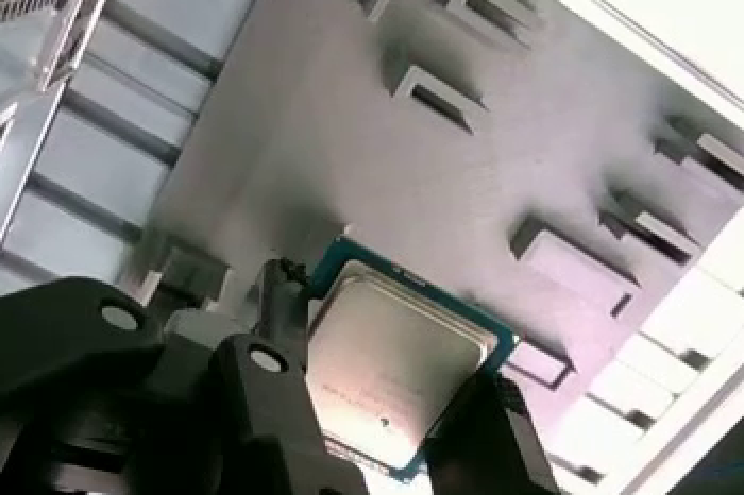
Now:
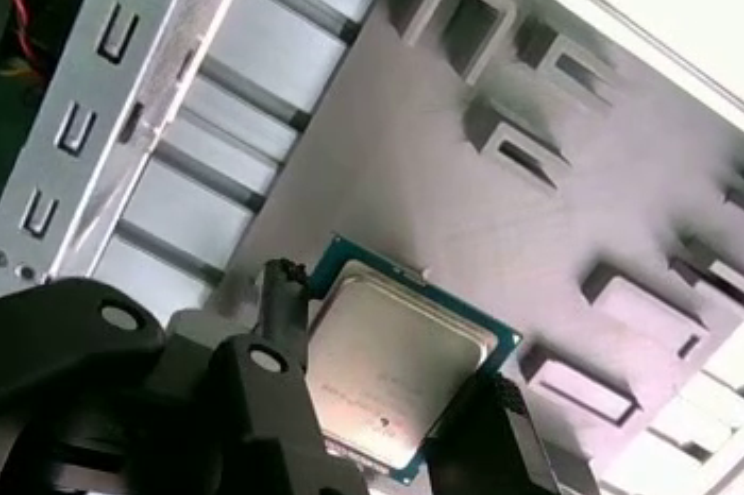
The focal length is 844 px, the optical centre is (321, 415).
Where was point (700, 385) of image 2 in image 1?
[638, 348]
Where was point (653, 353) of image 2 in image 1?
[587, 314]
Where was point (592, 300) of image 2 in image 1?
[519, 255]
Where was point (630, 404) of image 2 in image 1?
[564, 367]
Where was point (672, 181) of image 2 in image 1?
[600, 131]
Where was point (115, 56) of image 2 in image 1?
out of view
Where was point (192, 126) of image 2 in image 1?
[97, 72]
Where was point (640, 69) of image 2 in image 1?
[560, 11]
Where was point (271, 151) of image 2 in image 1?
[182, 101]
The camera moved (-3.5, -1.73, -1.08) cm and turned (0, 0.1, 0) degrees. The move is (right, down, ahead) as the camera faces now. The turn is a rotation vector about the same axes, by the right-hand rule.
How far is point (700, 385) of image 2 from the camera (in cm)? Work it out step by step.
Same point in image 1: (638, 348)
Lens distortion: small
Corrected for the turn = (638, 348) rotated by (0, -0.1, 0) degrees = (636, 348)
Shift in x = 636 - 700 = -64 px
Pixels from centre = 636 - 321 = 315 px
Depth = (focal length * move right - pixels from centre * move ahead) / shift = (844 * (-3.5) - 315 * (-1.08)) / (-64) = (-2954 - (-340.2)) / (-64) = -2613.8 / (-64) = 40.8 cm
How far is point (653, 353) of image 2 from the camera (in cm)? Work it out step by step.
Same point in image 1: (587, 314)
Lens distortion: small
Corrected for the turn = (587, 314) rotated by (0, -0.1, 0) degrees = (585, 314)
Shift in x = 585 - 653 = -68 px
Pixels from centre = 585 - 321 = 264 px
Depth = (focal length * move right - pixels from centre * move ahead) / shift = (844 * (-3.5) - 264 * (-1.08)) / (-68) = (-2954 - (-285.12)) / (-68) = -2668.88 / (-68) = 39.2 cm
